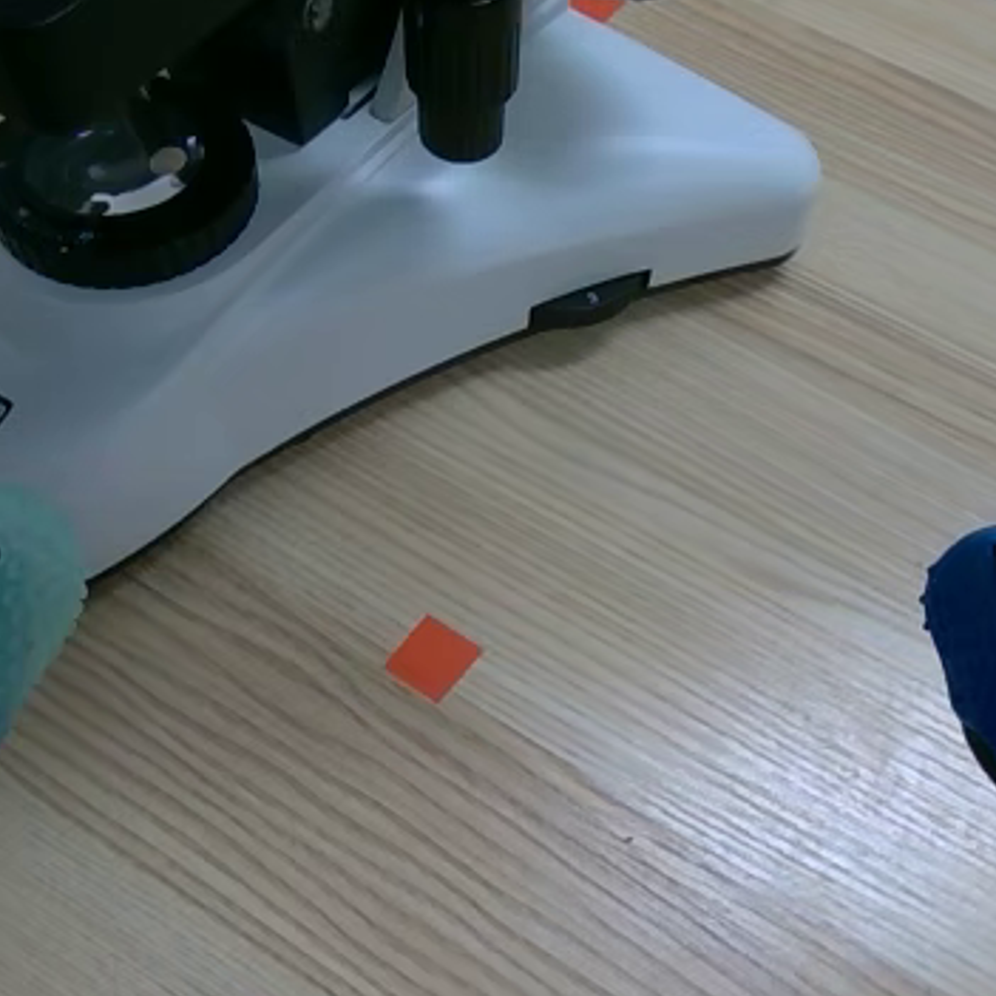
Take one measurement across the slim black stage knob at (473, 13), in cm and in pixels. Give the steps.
Physical size ≈ 2.5 cm
Opposite edges: (407, 10), (521, 16)
Apparent size = √((521 − 407)² + (16 − 10)²) = 114 px
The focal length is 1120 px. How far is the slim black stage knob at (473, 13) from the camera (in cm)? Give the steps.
Distance from the camera = focal length × physical size / apparent size = 1120 × 2.5 / 114 = 24.6 cm
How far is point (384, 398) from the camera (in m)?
0.34
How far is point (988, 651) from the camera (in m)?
0.10
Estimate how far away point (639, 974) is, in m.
0.26
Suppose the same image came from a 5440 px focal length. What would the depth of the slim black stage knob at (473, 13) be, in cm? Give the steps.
Distance from the camera = focal length × physical size / apparent size = 5440 × 2.5 / 114 = 119.3 cm
